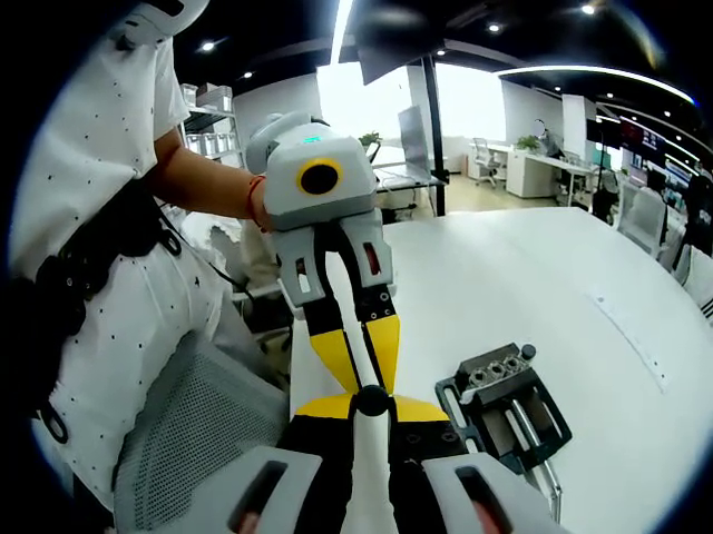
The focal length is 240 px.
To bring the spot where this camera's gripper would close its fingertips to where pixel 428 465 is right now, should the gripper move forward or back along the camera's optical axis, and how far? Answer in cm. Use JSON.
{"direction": "back", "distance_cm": 7.4}

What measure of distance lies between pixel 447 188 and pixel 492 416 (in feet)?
12.925

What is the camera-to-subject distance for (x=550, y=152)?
10.144ft

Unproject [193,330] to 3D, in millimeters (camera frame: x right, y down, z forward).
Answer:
(-191, 53, 203)

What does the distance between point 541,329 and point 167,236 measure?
1.710 feet

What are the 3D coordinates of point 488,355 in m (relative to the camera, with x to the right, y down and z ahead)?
(0.142, 0.086, 0.243)

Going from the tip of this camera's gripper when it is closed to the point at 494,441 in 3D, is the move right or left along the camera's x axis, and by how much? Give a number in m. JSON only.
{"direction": "right", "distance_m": 0.124}

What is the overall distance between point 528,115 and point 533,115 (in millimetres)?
139

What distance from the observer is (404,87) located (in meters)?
3.088

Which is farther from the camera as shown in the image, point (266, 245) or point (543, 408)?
point (266, 245)

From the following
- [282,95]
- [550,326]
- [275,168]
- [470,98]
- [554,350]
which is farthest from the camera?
[470,98]

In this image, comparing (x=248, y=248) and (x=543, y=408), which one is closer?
(x=543, y=408)

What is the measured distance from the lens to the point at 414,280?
0.449 meters

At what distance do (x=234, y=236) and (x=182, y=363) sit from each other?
96.1cm

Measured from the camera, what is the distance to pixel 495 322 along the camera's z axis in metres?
0.335

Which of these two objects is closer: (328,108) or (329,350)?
(329,350)

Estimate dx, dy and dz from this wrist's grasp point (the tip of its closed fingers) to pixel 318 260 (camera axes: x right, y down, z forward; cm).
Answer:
(-3.8, -7.7, 3.5)

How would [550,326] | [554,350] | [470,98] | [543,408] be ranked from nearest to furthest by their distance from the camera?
[543,408]
[554,350]
[550,326]
[470,98]

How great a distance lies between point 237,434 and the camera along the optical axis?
19.8cm

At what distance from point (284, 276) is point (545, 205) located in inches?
158.10

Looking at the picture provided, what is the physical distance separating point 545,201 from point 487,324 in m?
3.979

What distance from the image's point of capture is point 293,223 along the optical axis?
15.3 cm

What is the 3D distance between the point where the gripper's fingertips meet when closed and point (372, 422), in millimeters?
153

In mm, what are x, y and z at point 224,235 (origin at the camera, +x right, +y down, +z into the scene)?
(-647, -215, 909)

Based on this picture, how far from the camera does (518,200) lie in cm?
294.6

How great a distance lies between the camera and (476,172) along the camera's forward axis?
3.783 meters

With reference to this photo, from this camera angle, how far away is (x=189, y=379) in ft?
0.590
